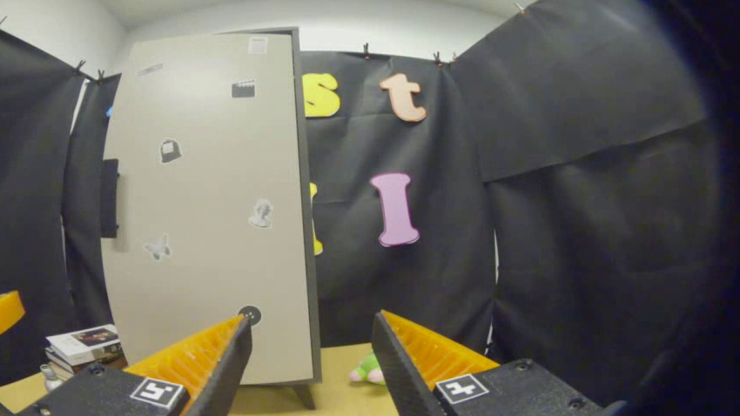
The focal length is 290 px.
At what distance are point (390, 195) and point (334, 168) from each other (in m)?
0.25

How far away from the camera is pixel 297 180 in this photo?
19.28 inches

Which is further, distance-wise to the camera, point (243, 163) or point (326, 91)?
point (326, 91)

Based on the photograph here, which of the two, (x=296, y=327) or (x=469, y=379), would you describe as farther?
(x=296, y=327)

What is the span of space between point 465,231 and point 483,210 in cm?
14.6

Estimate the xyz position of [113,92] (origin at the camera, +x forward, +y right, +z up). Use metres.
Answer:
(0.665, -0.987, 0.555)

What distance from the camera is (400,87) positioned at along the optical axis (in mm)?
1225

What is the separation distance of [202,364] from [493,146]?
1276 millimetres

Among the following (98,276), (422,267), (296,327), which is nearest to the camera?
(296,327)

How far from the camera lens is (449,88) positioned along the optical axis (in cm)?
127.4

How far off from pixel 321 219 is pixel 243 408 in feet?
2.50

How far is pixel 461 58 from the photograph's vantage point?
121.2 cm

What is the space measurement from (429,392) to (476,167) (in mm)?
1249

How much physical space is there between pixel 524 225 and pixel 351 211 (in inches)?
28.21

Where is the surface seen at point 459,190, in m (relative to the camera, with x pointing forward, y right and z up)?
(1.163, 0.390, 0.085)

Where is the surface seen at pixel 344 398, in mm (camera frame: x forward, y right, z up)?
(530, -27, -523)

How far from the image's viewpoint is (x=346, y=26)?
1.32m

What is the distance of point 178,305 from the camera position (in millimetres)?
338

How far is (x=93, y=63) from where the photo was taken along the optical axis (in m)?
0.68

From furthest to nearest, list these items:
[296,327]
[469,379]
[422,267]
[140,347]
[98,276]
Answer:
[422,267]
[98,276]
[296,327]
[140,347]
[469,379]

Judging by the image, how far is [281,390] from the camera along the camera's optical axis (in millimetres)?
547

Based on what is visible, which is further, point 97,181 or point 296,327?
point 97,181

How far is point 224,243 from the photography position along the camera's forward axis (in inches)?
15.82
